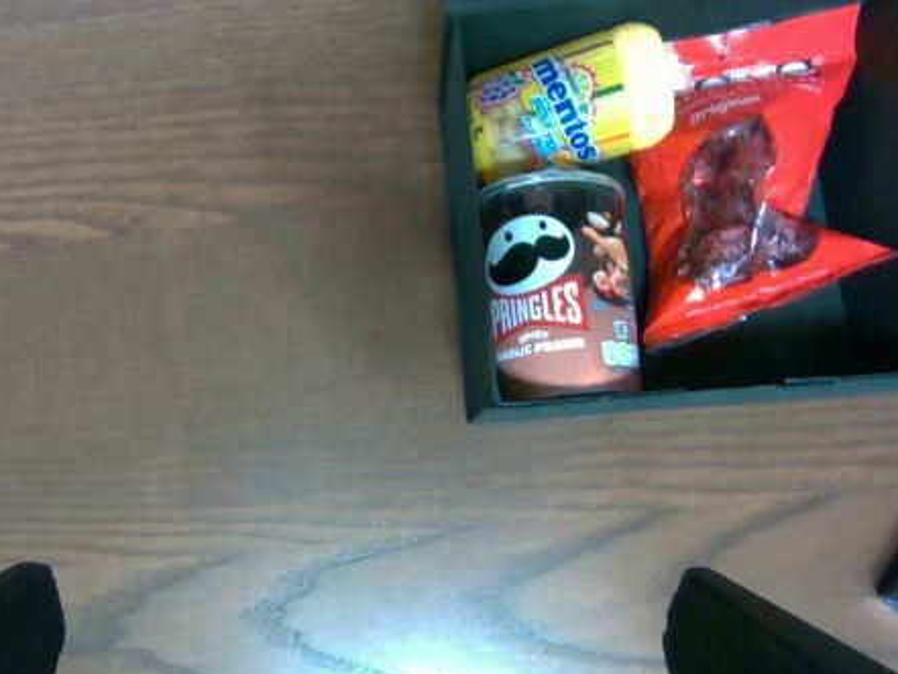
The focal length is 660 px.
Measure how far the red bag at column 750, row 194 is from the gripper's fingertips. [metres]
About 0.30 metres

